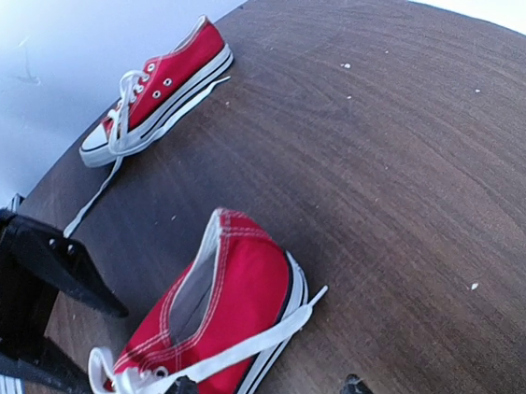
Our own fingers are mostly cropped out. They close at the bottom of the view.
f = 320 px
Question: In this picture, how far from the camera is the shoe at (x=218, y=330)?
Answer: Approx. 0.171 meters

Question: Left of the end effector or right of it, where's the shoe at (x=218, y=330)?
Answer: Left

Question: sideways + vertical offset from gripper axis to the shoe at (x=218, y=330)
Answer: 0.026 meters left; 0.038 meters down

